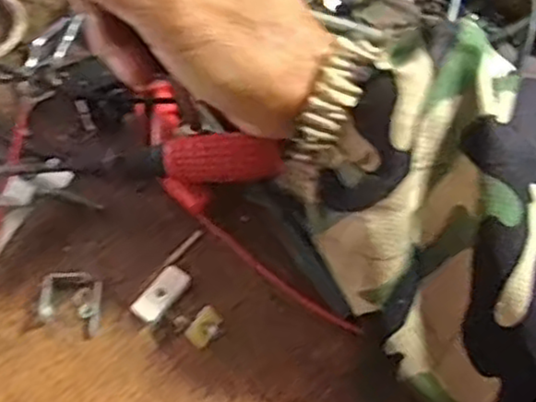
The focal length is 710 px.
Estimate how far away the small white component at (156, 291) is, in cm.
32.4
